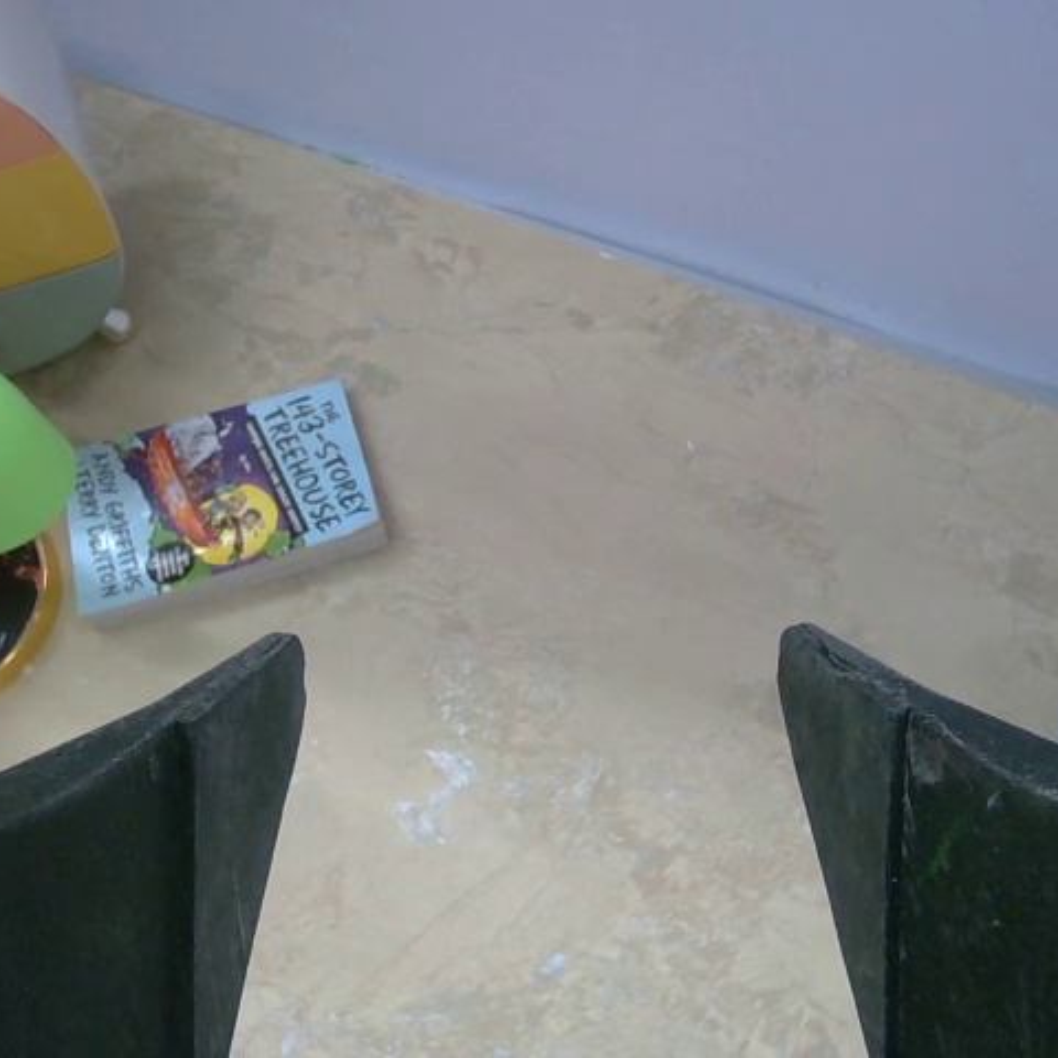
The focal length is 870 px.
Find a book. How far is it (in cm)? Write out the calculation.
Pixel: (243, 494)
Edges: (68, 541), (364, 462)
Apparent size = sqrt((364 - 68)^2 + (541 - 462)^2) = 306 px
Actual size: about 19.9 cm
Depth = focal length * actual size / apparent size = 870 * 19.9 / 306 = 56.6 cm
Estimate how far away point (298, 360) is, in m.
0.65
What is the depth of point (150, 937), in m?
0.09
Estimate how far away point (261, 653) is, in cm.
13.2
